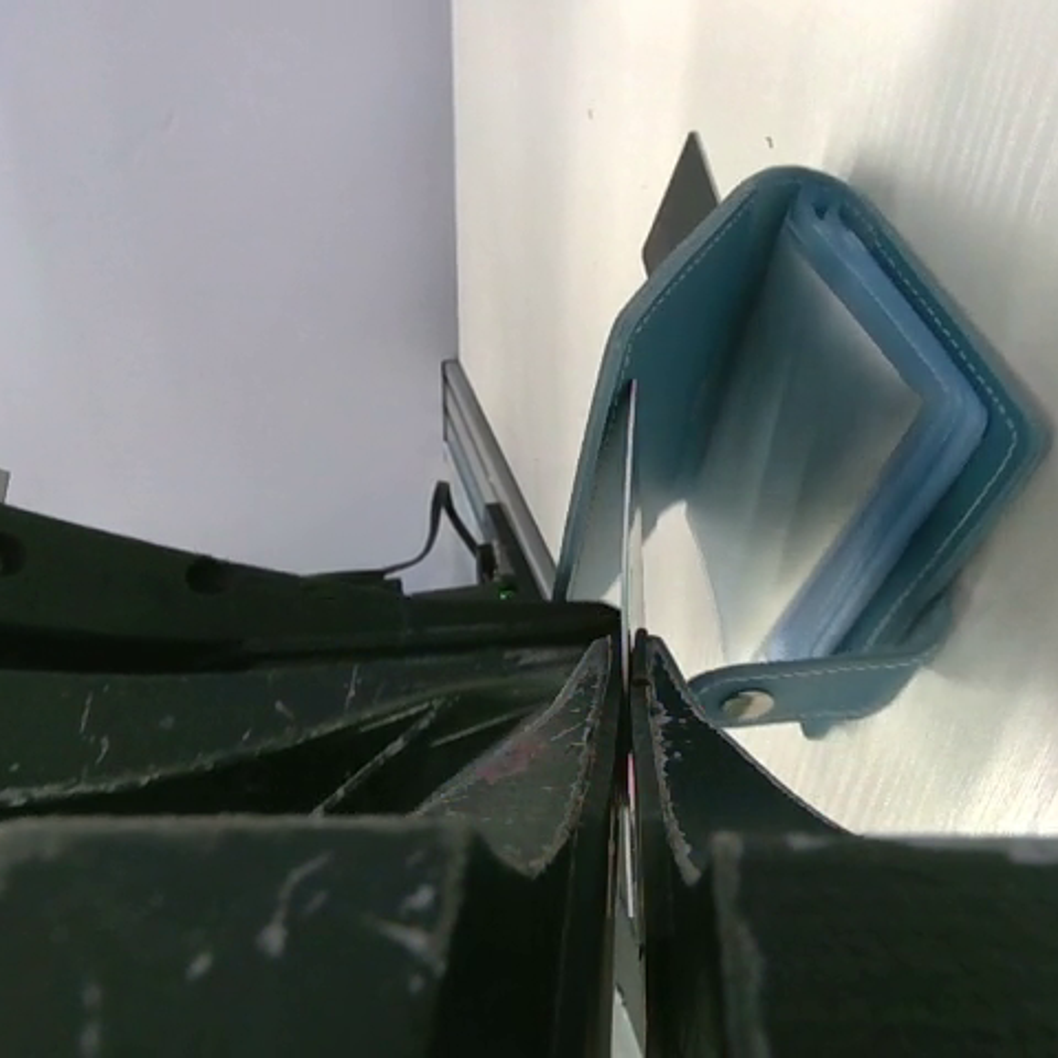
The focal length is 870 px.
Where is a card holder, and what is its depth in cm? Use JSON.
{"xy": [840, 441], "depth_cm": 17.9}
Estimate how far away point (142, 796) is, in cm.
14.8
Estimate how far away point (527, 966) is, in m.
0.043
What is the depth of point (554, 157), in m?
0.370
